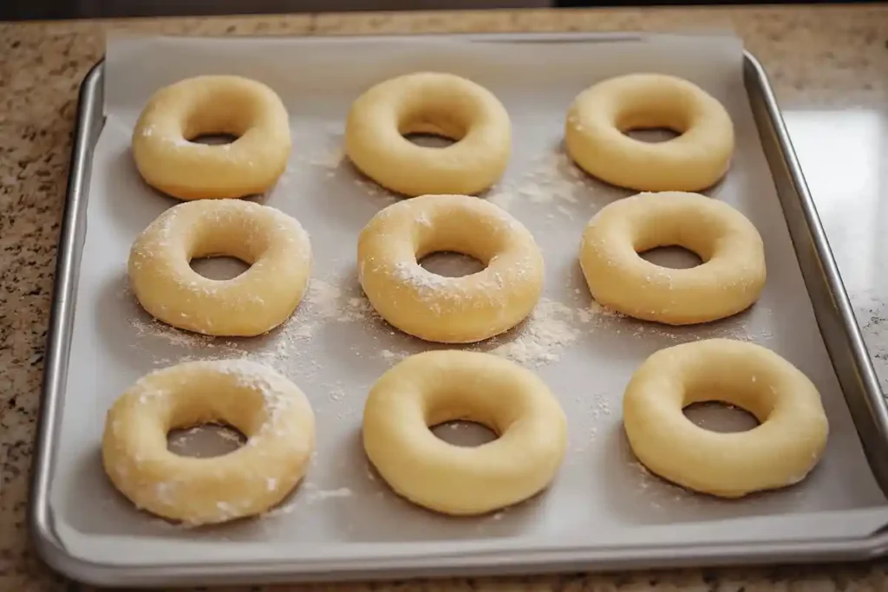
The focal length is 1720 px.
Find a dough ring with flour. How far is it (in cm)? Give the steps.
Position in the image: (216, 475)
Endpoints: (102, 453), (313, 429)
Size in pixels = √((313 - 102)² + (453 - 429)²) = 212 px
Actual size ≈ 8.5 cm
Depth = focal length · actual size / size in pixels = 1720 · 8.5 / 212 = 69.0 cm
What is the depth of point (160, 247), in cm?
76.3
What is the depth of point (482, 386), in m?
0.715
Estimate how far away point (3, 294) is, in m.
0.770
